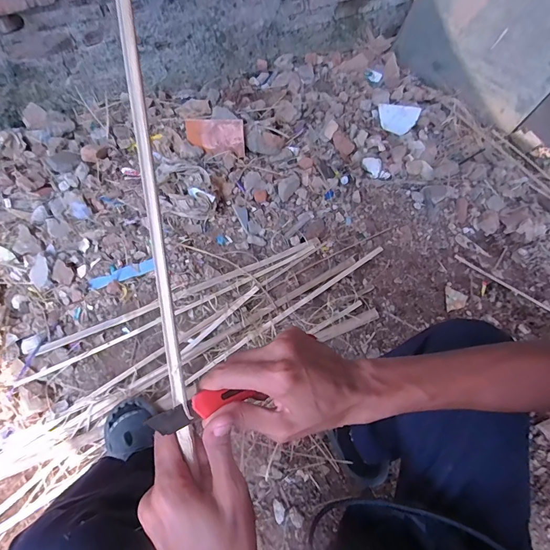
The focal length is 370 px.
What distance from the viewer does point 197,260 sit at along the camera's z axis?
1.13m

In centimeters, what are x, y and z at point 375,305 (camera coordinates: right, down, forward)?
(29.0, 8.9, 106.8)

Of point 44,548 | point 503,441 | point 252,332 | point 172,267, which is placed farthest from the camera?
point 172,267

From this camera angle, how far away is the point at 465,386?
35.2cm

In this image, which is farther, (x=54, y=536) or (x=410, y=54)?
(x=410, y=54)

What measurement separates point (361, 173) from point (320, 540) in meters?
1.06

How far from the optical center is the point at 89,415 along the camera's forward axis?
873mm

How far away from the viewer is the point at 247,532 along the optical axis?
27.6 centimetres

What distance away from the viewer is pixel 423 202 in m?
1.23

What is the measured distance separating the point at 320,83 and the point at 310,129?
30.9 centimetres

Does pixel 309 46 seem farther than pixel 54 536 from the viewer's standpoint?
Yes

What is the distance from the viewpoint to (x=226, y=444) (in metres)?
0.29

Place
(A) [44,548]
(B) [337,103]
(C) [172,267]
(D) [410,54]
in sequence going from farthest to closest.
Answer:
(D) [410,54], (B) [337,103], (C) [172,267], (A) [44,548]

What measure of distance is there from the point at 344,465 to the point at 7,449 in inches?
30.62

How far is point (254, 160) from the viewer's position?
1272 millimetres

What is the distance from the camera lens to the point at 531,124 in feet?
4.22

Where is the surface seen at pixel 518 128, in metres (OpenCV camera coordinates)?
(0.869, -0.524, 1.322)

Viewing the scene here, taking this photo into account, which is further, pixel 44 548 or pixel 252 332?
pixel 252 332

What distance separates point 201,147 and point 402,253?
2.462 feet

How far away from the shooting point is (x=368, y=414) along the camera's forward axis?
1.092ft

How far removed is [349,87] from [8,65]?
1.20 m

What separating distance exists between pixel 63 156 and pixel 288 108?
0.81 meters

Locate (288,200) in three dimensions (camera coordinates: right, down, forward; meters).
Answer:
(0.045, -0.247, 1.231)
